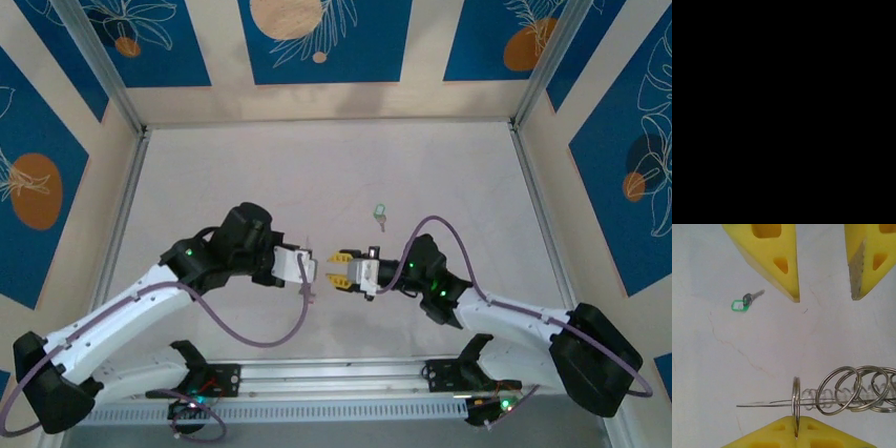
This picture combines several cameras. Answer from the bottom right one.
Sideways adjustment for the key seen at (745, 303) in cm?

left by 9.7

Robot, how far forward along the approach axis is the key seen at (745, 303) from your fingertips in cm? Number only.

32.7

